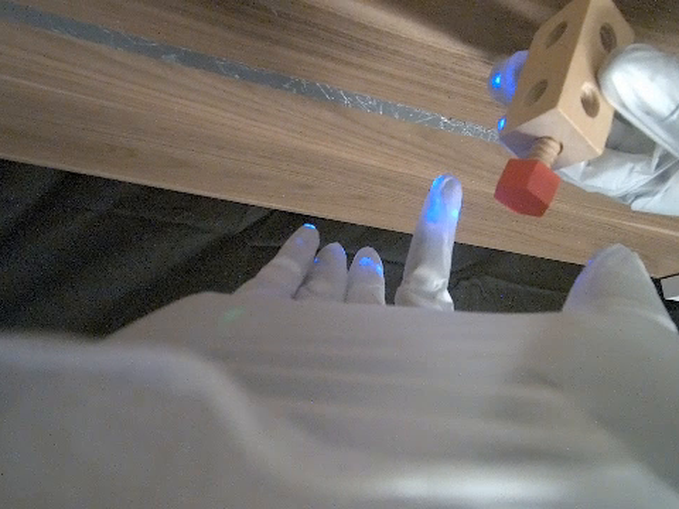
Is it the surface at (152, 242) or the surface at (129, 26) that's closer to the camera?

the surface at (129, 26)

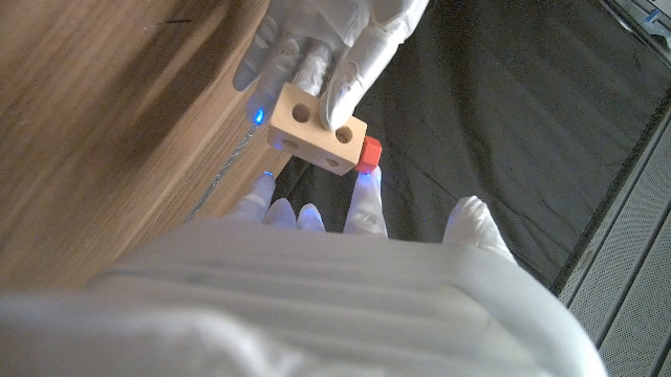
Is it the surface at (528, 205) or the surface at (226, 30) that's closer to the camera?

the surface at (226, 30)

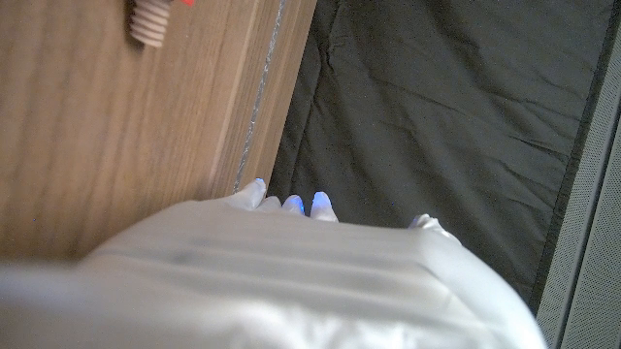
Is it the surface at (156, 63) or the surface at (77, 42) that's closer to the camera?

the surface at (77, 42)

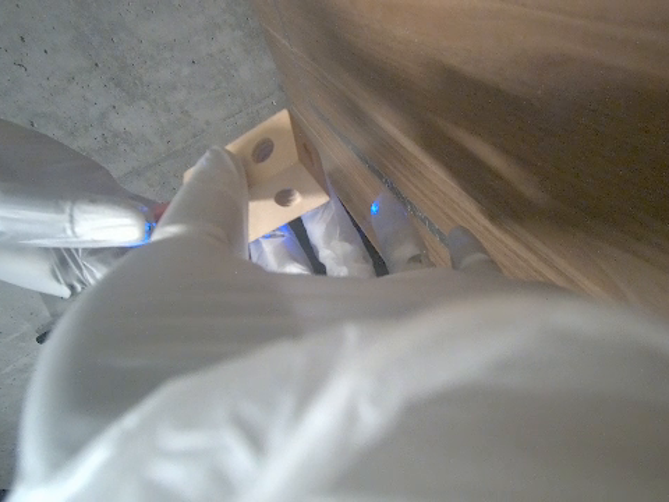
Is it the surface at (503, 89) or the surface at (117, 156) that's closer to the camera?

the surface at (503, 89)

